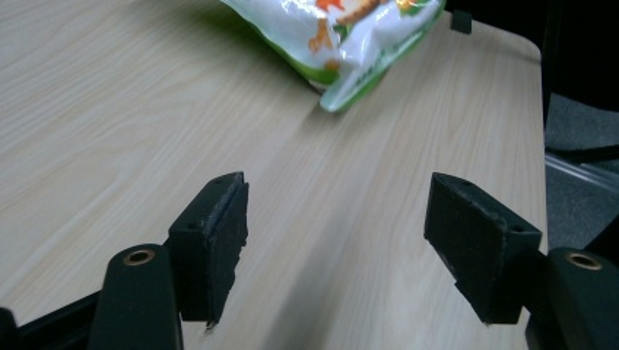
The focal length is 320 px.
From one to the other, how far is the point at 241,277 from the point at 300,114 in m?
0.12

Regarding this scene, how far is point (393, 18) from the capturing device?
0.663 feet

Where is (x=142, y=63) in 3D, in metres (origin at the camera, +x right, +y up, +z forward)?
(-0.120, 0.080, 0.226)

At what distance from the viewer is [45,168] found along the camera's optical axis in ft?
0.55

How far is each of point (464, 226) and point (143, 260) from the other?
77mm

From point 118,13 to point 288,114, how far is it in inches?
6.91

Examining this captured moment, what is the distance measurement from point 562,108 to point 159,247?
169.9 cm

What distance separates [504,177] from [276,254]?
157 millimetres

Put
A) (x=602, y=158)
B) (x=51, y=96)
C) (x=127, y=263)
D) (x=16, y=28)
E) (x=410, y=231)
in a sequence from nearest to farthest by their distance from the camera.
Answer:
1. (x=127, y=263)
2. (x=410, y=231)
3. (x=51, y=96)
4. (x=16, y=28)
5. (x=602, y=158)

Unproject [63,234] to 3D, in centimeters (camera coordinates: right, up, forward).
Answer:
(-11.6, -2.8, 14.8)

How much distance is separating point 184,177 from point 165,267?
0.12 metres

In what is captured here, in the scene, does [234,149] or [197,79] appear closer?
[234,149]

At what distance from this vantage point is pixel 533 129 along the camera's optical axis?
24.1cm

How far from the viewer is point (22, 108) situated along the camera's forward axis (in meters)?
0.19

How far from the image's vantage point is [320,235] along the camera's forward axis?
16.4 cm

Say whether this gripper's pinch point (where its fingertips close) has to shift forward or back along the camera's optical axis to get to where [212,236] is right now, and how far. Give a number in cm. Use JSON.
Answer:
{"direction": "back", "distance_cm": 4.3}

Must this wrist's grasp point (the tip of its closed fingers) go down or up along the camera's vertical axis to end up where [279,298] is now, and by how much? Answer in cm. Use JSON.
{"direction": "down", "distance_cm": 4.8}

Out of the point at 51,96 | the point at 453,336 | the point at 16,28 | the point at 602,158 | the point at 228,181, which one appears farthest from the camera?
the point at 602,158

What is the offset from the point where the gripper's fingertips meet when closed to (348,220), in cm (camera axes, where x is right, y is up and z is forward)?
(1.1, -1.7, 5.8)

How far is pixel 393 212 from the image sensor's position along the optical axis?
17.9 centimetres

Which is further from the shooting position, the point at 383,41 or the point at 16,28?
the point at 16,28

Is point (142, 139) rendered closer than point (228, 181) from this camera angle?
No

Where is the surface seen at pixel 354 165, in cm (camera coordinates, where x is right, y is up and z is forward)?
(2.7, 0.6, 19.5)

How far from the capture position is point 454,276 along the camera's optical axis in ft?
0.28

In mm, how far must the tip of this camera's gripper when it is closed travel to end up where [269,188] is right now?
71

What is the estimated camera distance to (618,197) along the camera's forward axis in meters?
1.10

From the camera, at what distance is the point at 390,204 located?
0.595 feet
